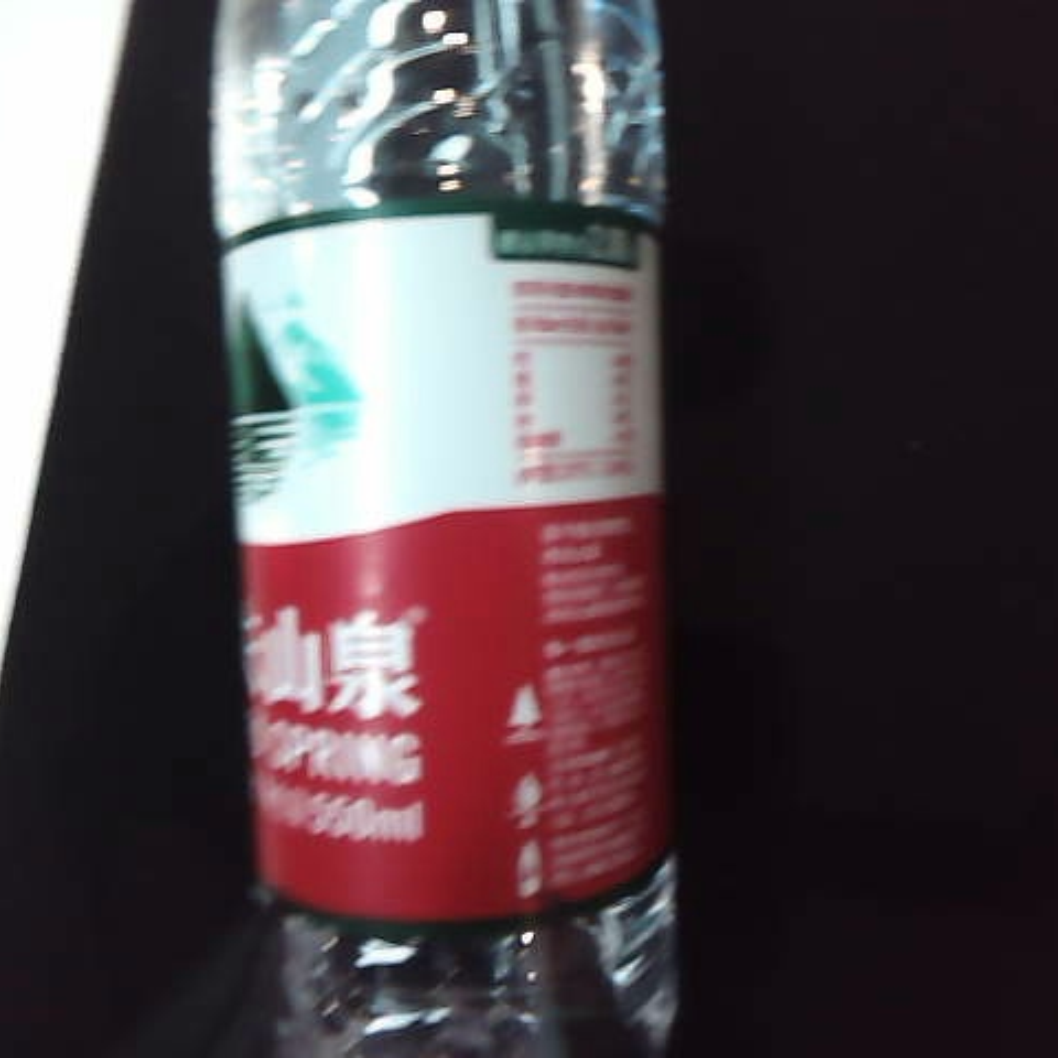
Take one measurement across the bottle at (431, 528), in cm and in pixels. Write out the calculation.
Real size ≈ 5.6 cm
Endpoints: (238, 531), (657, 525)
Apparent size = √((657 - 238)² + (531 - 525)²) = 419 px
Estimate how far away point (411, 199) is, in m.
0.118
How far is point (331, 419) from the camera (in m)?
0.122
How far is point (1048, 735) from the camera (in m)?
0.164
